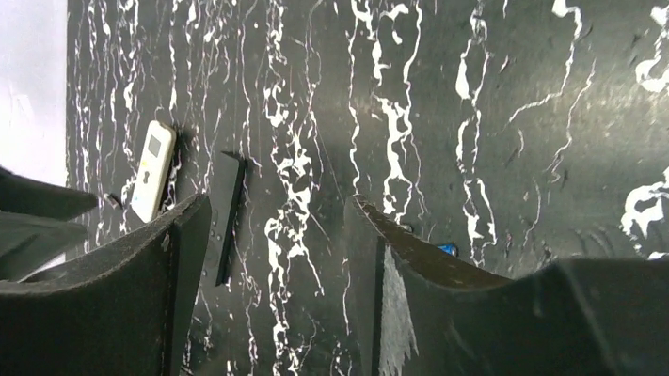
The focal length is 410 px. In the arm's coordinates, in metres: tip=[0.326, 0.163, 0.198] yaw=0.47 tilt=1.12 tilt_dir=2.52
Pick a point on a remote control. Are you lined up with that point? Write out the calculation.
Remote control: at (161, 135)
Spot straight below the gripper: (464, 188)
Error right in the picture ≈ -0.360 m
Error up in the picture ≈ 0.060 m
Picture right, in the arm's axes = (cos(yaw), sin(yaw)) = (cos(0.47), sin(0.47)) = (0.892, 0.453)
Picture up, in the arm's axes = (-sin(yaw), cos(yaw)) = (-0.453, 0.892)
Move = error right × picture right + error up × picture up = -0.360 × (0.892, 0.453) + 0.060 × (-0.453, 0.892) = (-0.348, -0.110) m
Goal = tip + move = (0.326, 0.163) + (-0.348, -0.110) = (-0.022, 0.053) m
Length of the move = √((-0.348)² + (-0.110)²) = 0.365 m
Lined up (within 0.02 m)? 0.365 ≥ 0.02, so no
